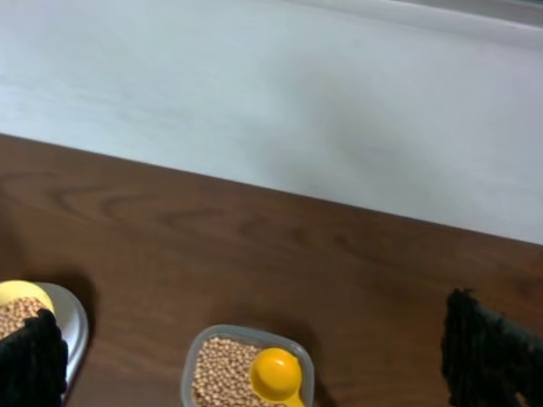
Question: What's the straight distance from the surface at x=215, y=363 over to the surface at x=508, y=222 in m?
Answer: 0.570

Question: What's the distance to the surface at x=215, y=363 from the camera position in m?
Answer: 0.490

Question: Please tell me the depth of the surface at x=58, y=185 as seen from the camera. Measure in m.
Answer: 0.646

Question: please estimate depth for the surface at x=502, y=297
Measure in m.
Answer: 0.674

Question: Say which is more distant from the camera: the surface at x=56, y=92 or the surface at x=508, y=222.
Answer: surface at x=508, y=222

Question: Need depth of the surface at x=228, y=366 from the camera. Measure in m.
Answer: 0.494

